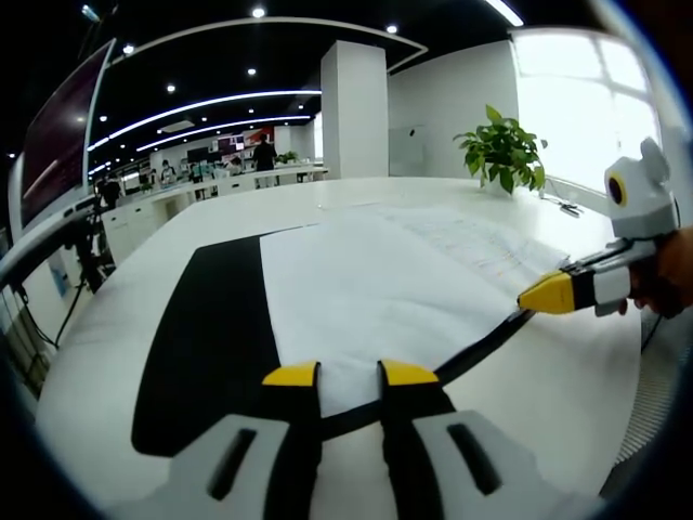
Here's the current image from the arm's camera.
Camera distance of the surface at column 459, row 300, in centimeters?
16.2 cm
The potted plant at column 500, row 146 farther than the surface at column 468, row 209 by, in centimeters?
15.3 cm
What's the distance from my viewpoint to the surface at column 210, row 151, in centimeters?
419.8 cm
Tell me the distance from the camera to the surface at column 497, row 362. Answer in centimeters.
11.3 cm
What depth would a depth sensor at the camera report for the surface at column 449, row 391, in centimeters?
10.2 cm
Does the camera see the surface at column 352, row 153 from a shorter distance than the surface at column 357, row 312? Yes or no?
no
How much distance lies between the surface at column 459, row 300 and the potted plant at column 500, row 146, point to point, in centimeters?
81.5 cm
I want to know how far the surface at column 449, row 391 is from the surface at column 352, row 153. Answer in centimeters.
291.6 cm
